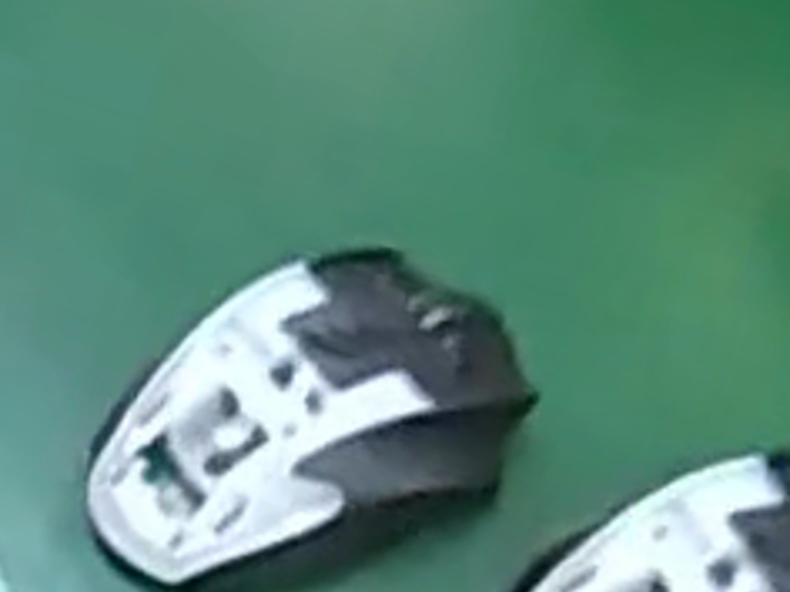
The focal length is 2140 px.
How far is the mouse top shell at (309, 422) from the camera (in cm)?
53.3
